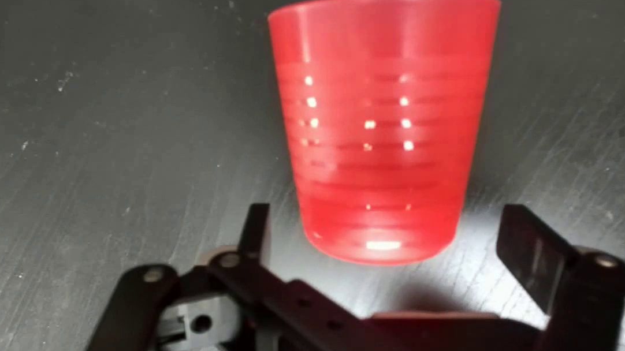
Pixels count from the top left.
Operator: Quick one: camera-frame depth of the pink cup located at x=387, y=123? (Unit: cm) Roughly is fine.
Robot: Seen from the camera, the pink cup located at x=387, y=123 lies at a depth of 13cm.
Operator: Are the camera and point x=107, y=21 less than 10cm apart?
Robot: nope
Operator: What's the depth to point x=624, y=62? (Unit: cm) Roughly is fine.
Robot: Along the camera's viewing axis, point x=624, y=62 is 18cm out.
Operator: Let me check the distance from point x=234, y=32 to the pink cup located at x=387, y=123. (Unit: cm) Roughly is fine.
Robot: A string stretched from point x=234, y=32 to the pink cup located at x=387, y=123 would measure 10cm.
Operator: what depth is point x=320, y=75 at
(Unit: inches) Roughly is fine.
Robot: The distance between the lens and point x=320, y=75 is 5in.
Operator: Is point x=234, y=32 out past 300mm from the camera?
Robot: nope
